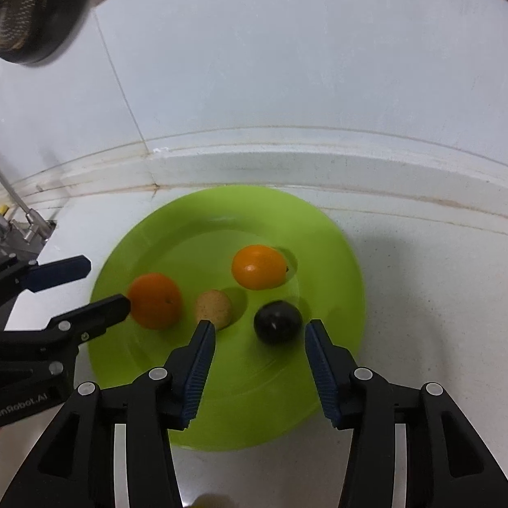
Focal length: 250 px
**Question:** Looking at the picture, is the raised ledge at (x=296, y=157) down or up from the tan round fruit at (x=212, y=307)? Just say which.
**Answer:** up

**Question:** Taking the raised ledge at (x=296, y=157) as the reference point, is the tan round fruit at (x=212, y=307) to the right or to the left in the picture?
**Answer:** left

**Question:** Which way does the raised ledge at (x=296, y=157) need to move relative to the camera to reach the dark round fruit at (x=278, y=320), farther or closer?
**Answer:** closer

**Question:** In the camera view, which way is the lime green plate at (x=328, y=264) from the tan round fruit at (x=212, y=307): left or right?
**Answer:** right

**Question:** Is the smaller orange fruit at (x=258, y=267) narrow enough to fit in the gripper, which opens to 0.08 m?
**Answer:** Yes

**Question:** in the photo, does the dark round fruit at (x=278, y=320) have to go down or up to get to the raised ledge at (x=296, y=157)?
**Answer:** up

